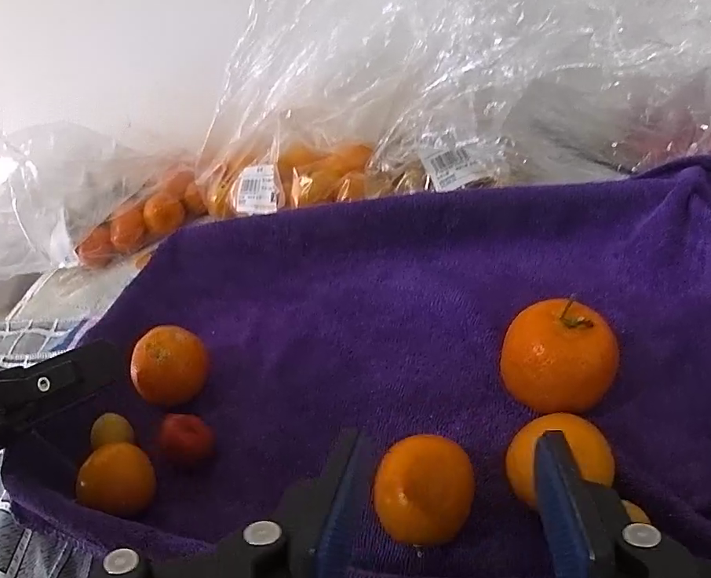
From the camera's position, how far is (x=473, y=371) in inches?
7.57

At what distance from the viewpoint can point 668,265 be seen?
0.193 meters

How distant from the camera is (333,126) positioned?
34.2 cm

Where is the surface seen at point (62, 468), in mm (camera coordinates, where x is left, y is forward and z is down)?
(146, 192, 81)

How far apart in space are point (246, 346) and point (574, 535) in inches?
8.05

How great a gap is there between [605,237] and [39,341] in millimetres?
423

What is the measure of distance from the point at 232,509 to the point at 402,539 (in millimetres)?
78

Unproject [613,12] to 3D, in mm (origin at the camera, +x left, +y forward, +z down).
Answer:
(-116, 182, -138)

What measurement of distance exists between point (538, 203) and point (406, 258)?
3.08 inches

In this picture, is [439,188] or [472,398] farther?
[439,188]

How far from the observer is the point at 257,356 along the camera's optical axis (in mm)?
241

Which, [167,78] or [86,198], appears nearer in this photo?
[86,198]

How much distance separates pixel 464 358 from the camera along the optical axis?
199 mm

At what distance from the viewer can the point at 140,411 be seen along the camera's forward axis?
23.0cm

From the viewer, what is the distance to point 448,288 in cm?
23.7

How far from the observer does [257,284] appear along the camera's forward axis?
289mm

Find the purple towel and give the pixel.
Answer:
(443, 287)

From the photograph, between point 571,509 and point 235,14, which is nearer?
point 571,509

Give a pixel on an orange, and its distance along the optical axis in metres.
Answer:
(423, 489), 0.123 metres
